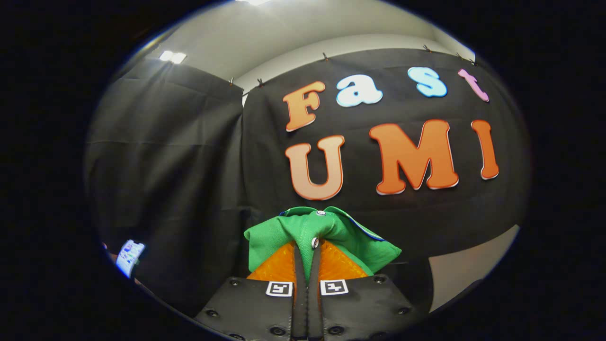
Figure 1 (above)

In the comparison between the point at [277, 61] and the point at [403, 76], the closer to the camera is the point at [403, 76].
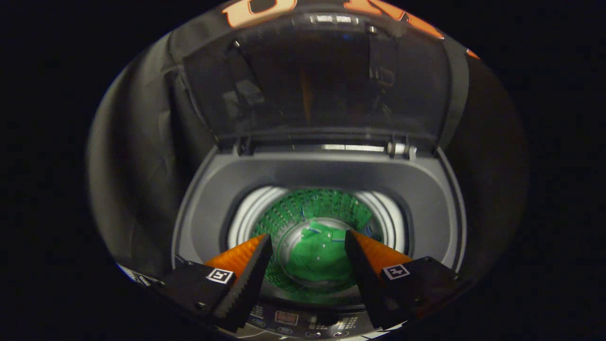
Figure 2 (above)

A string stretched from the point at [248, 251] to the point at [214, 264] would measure 3.6 cm.
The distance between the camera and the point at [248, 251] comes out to 10.7 cm.
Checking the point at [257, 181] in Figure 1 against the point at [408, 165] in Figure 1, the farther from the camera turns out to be the point at [257, 181] in Figure 1.
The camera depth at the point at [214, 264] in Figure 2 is 7.7 cm.
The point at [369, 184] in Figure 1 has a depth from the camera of 60.2 cm.
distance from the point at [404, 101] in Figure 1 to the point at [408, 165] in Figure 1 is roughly 37.7 cm
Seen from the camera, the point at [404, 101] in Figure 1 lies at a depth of 54.6 cm.
